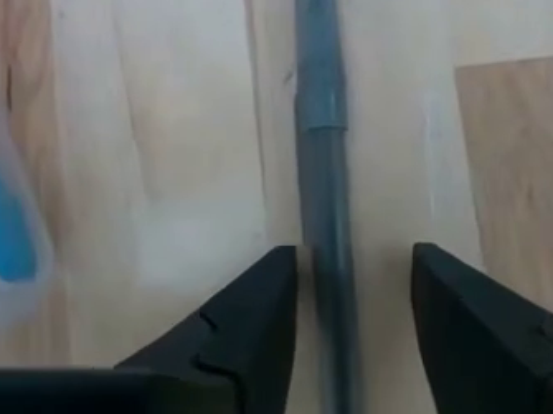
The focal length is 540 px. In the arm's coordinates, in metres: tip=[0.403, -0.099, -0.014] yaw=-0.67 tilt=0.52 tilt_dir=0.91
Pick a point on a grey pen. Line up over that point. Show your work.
Grey pen: pixel (319, 124)
Spot straight below the gripper: (358, 271)
Error right in the image ≈ -0.008 m
Error up in the image ≈ 0.027 m
Image right, in the arm's axes = (cos(yaw), sin(yaw)) = (cos(-0.67), sin(-0.67)) = (0.784, -0.621)
Image up, in the arm's axes = (-sin(yaw), cos(yaw)) = (0.621, 0.784)
Move = error right × image right + error up × image up = -0.008 × (0.784, -0.621) + 0.027 × (0.621, 0.784) = (0.010, 0.026) m
Goal = tip + move = (0.403, -0.099) + (0.010, 0.026) = (0.413, -0.073) m
Distance to move = √(0.010² + 0.026²) = 0.028 m
Lined up already (within 0.02 m)? 0.028 ≥ 0.02, so no
